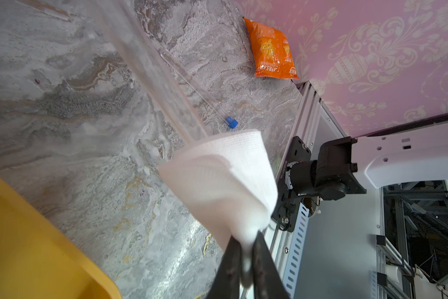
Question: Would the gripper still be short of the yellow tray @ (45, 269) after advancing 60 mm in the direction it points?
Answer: No.

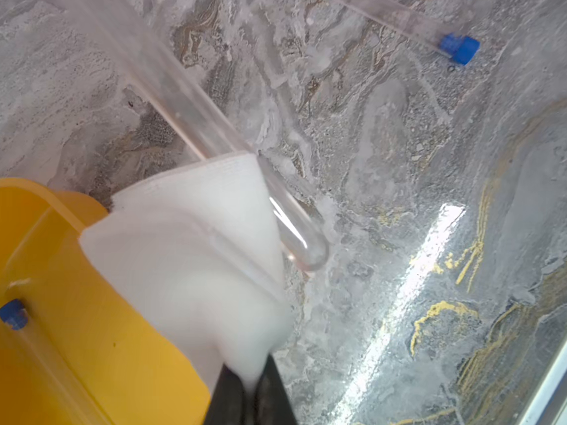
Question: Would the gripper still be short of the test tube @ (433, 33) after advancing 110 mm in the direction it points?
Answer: Yes.

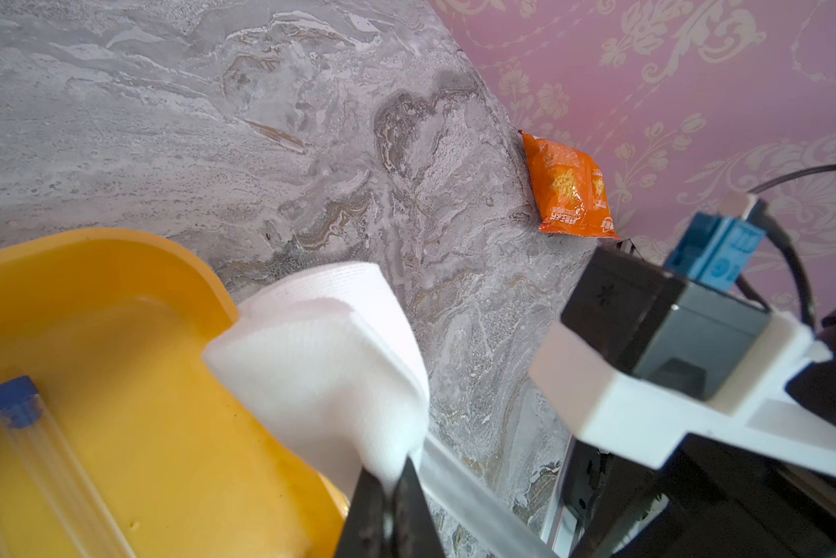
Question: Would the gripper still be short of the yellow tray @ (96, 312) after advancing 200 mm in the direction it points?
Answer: No.

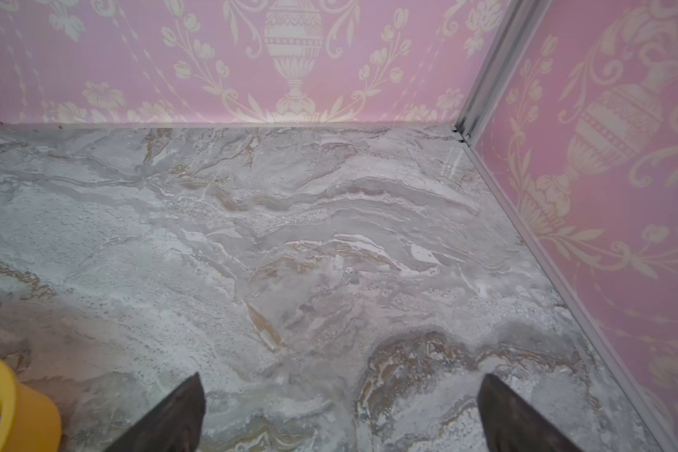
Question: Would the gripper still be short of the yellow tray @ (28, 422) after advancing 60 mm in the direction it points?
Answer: No.

